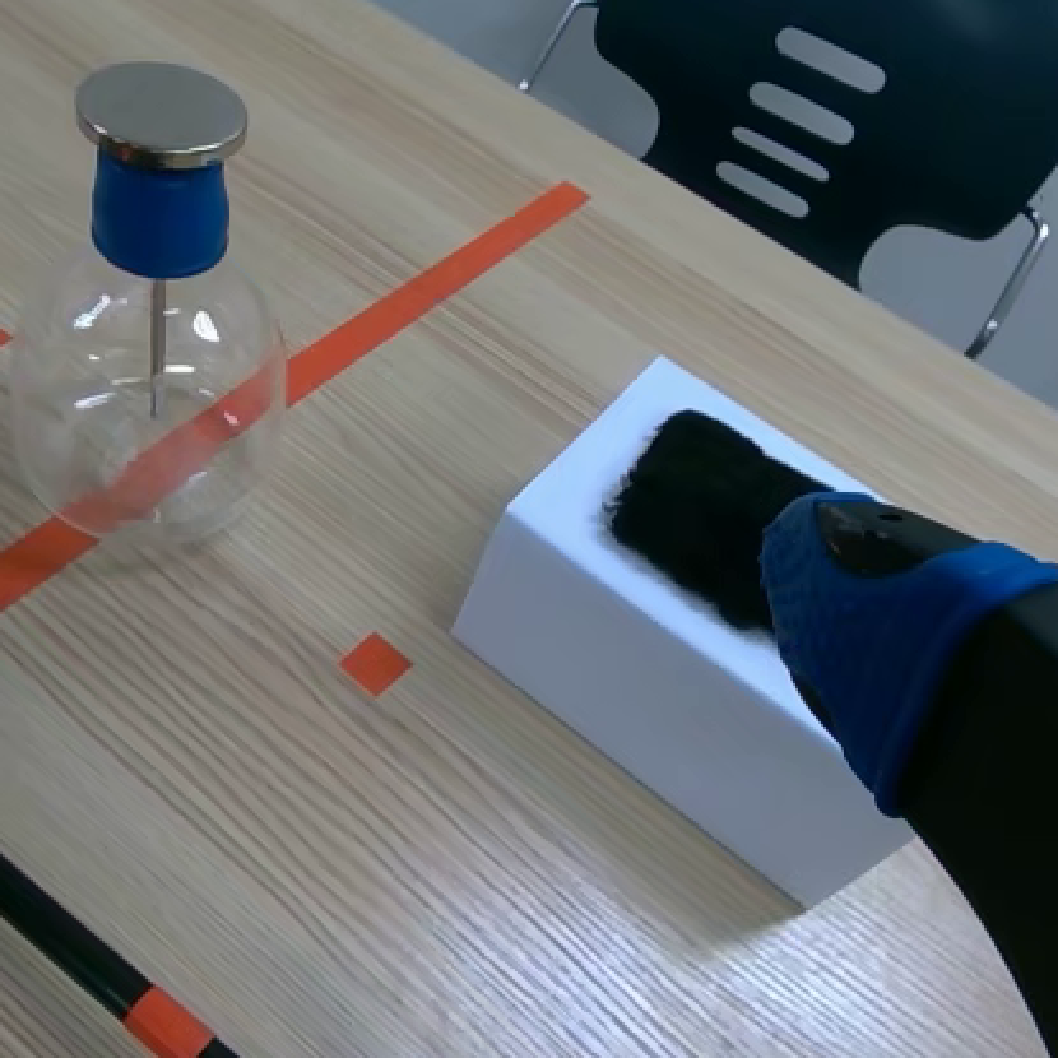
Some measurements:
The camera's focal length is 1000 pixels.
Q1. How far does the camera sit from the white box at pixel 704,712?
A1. 31.2cm.

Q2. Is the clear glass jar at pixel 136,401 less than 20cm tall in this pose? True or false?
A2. True.

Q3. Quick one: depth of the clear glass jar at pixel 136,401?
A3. 30.8cm.

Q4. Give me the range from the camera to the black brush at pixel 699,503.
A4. 32.7cm.

